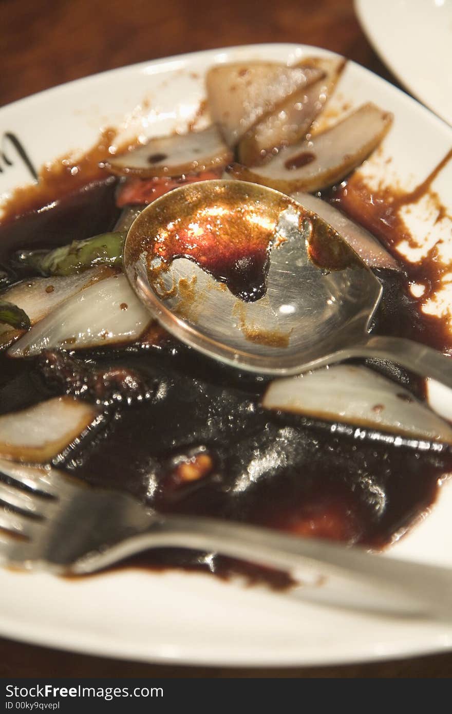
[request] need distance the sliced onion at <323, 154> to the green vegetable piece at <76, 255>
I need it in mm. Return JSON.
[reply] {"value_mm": 73}
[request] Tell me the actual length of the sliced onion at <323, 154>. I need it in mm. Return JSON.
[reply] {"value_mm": 44}
